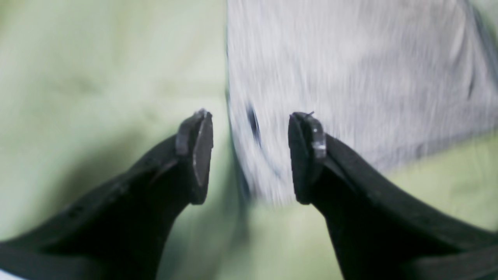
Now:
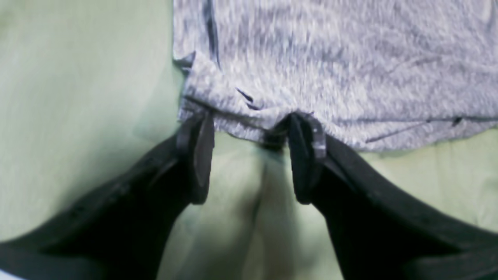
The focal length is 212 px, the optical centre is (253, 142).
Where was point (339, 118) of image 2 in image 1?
hidden
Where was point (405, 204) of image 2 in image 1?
on the gripper
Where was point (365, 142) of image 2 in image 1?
hidden
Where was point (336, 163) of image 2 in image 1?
on the gripper
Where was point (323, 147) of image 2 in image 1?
on the gripper
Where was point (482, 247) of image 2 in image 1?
on the gripper
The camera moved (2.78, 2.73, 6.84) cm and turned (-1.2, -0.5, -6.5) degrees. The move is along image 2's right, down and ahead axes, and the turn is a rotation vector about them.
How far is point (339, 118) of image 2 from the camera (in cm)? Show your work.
Same point in image 1: hidden, so can't triangulate
Depth: about 14.1 cm
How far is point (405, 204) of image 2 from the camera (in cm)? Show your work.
Same point in image 1: it moves with the camera, so can't triangulate
Depth: about 5.6 cm
